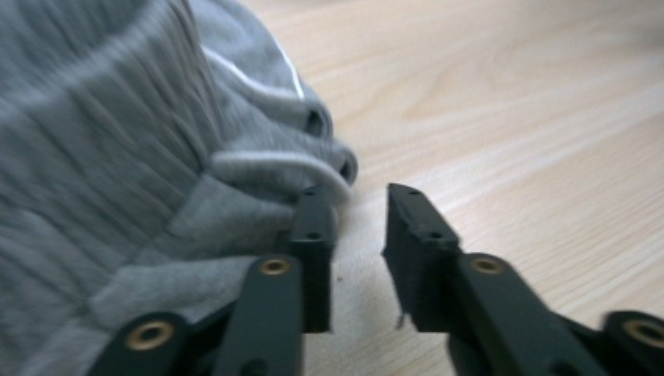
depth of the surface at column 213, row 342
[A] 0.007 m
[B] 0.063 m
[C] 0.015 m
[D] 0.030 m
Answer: B
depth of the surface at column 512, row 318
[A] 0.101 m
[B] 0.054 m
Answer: B
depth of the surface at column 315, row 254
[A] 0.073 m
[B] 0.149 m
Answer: A
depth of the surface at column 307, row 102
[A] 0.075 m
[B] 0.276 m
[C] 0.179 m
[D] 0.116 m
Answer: D
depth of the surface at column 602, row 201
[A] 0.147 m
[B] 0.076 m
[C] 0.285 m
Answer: A
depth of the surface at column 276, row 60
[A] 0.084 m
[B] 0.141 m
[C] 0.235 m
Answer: B
